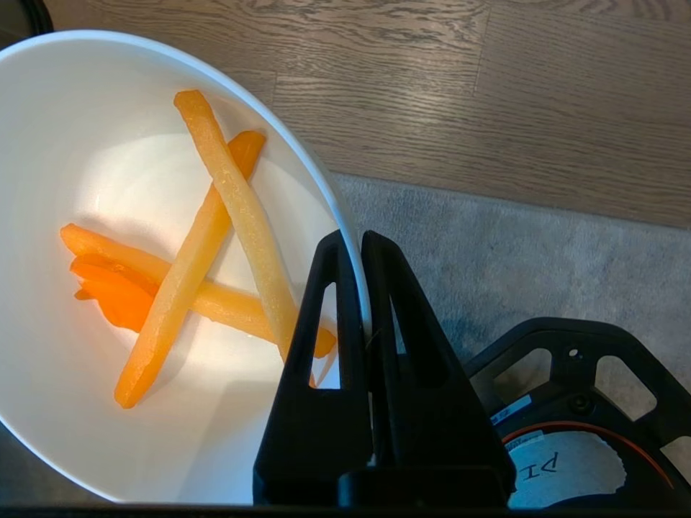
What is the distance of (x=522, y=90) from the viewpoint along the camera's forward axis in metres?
0.684

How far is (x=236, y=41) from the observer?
71.9cm

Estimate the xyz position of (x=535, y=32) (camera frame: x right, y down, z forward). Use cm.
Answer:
(26.9, -32.2, 66.9)

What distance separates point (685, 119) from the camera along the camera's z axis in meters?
0.666

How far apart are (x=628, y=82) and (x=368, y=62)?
36.7 centimetres

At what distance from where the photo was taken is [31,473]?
918 millimetres

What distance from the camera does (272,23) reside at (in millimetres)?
708

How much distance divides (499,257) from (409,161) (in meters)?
0.204

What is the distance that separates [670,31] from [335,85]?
1.526 ft

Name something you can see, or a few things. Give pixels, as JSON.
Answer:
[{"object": "bowl", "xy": [39, 237]}]

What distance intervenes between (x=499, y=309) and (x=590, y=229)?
0.178 m

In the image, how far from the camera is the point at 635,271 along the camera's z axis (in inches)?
27.98

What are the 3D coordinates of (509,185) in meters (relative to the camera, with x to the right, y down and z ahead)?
(0.245, -0.110, 0.710)

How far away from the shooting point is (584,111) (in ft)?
2.231

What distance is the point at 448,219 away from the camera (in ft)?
2.391
